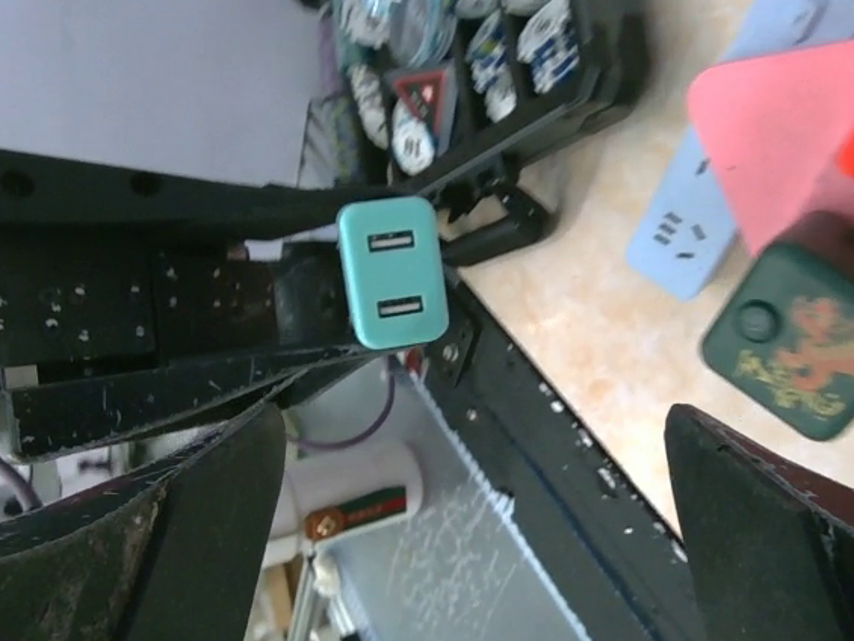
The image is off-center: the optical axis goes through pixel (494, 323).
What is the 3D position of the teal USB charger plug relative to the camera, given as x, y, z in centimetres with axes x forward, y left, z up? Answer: (17.6, 2.8, 2.2)
